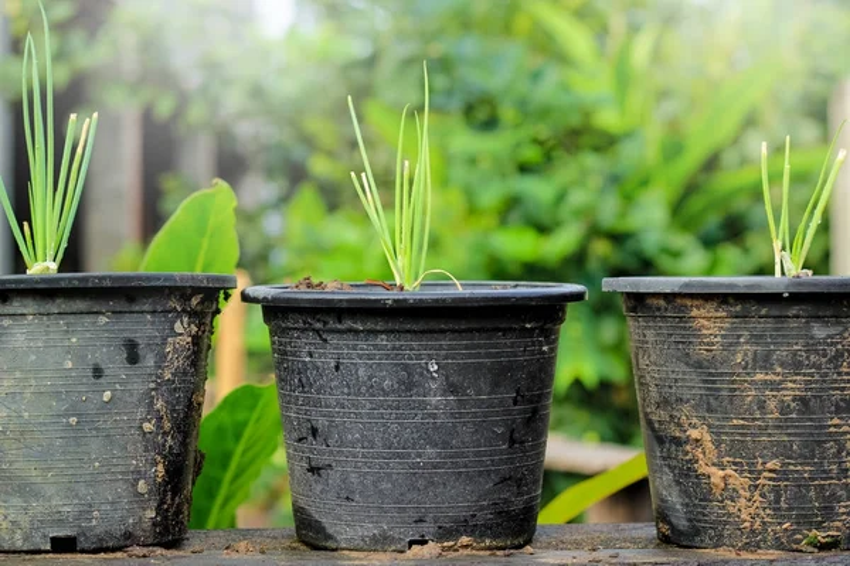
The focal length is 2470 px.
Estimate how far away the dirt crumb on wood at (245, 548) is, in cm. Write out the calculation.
Edge pixels: (224, 549), (265, 549)
Actual size ≈ 2.9 cm
Apparent size = 265 − 224 = 41 px
Distance from the camera = focal length × actual size / apparent size = 2470 × 2.9 / 41 = 174.7 cm
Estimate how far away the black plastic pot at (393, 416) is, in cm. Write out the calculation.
Edge pixels: (241, 296), (586, 296)
Actual size ≈ 24.1 cm
Apparent size = 586 − 241 = 345 px
Distance from the camera = focal length × actual size / apparent size = 2470 × 24.1 / 345 = 172.5 cm
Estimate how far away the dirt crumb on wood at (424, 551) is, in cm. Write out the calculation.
Edge pixels: (405, 553), (442, 549)
Actual size ≈ 2.6 cm
Apparent size = √((442 − 405)² + (553 − 549)²) = 37 px
Distance from the camera = focal length × actual size / apparent size = 2470 × 2.6 / 37 = 173.6 cm
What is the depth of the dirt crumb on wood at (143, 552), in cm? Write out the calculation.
Edge pixels: (123, 551), (167, 551)
Actual size ≈ 3.1 cm
Apparent size = 167 − 123 = 44 px
Distance from the camera = focal length × actual size / apparent size = 2470 × 3.1 / 44 = 174.0 cm
